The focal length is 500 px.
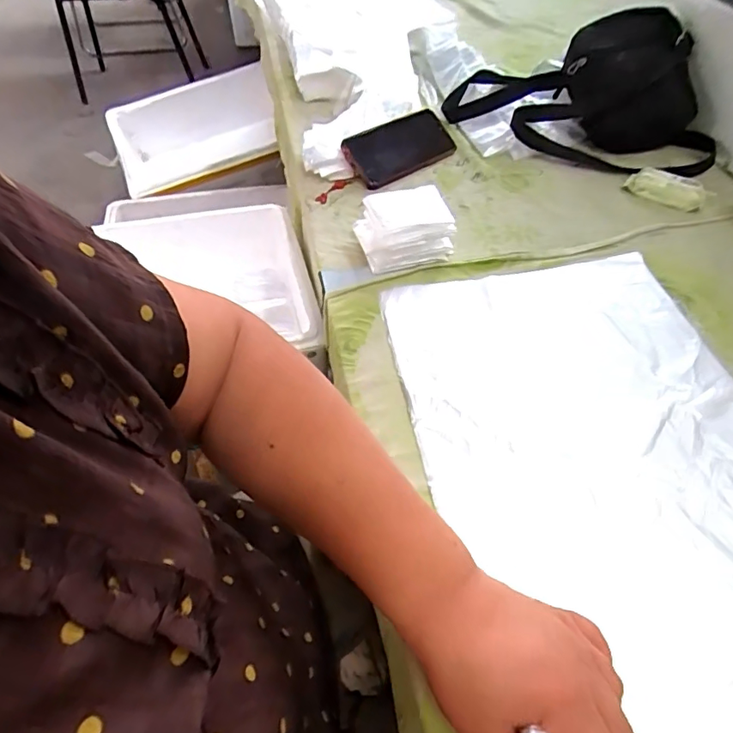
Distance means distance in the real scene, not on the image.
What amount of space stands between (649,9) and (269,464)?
74.3 cm

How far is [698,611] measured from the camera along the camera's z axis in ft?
1.11

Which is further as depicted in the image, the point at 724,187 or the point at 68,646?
the point at 724,187

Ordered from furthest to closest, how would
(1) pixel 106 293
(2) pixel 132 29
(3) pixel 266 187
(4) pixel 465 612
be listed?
(2) pixel 132 29
(3) pixel 266 187
(4) pixel 465 612
(1) pixel 106 293

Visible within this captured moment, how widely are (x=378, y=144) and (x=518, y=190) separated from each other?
0.660 ft

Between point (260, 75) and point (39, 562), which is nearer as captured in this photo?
point (39, 562)

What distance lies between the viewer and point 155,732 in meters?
0.17

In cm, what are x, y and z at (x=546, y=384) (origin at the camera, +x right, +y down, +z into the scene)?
(16.6, 1.7, 45.8)

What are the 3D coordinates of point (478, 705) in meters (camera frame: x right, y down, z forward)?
(0.058, 0.175, 0.256)

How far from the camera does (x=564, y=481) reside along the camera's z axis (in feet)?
1.33

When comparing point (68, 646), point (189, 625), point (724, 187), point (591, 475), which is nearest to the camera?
point (68, 646)

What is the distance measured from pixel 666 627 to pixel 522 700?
0.470ft

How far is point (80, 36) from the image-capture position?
2228 mm

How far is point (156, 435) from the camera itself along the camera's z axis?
253 mm

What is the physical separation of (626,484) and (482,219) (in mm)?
369

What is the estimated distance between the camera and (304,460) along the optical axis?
30.2 cm

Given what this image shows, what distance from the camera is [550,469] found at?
1.352 ft

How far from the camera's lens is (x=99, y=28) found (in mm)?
2194

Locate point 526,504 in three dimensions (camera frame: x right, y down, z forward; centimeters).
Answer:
(12.7, 10.9, 39.5)

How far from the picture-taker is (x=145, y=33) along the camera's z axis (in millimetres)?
2136

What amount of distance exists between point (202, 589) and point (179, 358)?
0.12 m

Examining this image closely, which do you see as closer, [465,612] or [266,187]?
[465,612]

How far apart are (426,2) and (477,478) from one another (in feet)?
3.12
